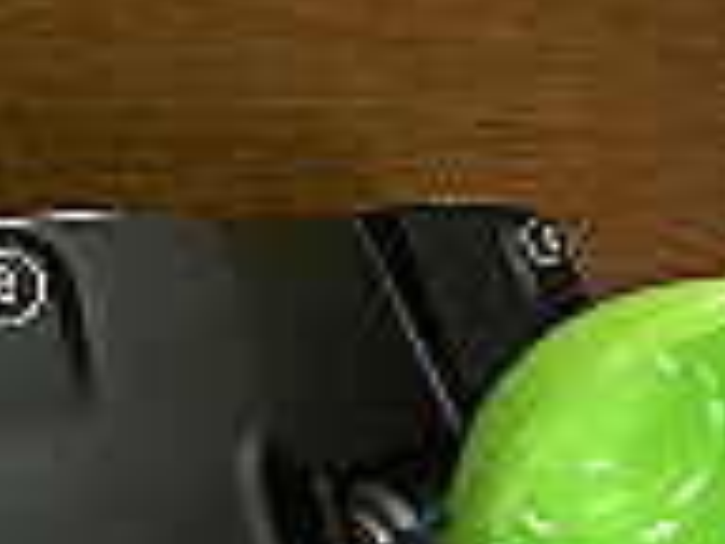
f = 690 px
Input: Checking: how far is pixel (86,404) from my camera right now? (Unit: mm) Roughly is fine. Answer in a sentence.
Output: Its depth is about 445 millimetres.
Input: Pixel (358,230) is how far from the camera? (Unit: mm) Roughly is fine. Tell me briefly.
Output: 711 millimetres.
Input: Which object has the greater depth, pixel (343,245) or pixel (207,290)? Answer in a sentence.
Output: That would be pixel (343,245).
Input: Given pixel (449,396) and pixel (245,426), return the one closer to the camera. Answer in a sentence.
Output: That would be pixel (245,426).
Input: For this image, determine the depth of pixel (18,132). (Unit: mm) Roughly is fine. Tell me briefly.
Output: Looks like 677 millimetres.
